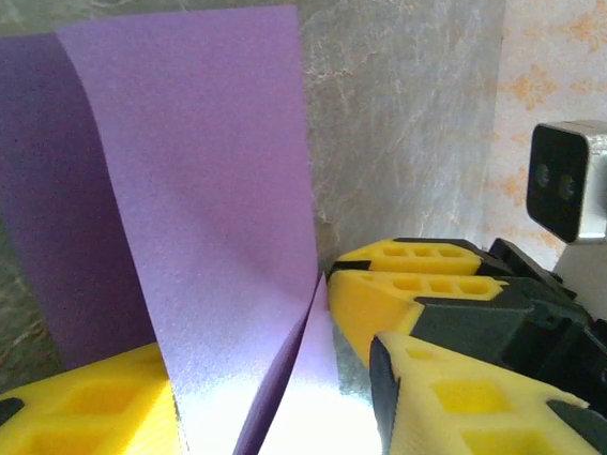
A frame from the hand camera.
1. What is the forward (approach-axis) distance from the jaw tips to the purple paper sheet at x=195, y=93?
23 mm
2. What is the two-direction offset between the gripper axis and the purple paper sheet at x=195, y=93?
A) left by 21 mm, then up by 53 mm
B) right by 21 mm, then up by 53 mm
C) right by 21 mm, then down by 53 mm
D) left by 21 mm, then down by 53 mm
A)
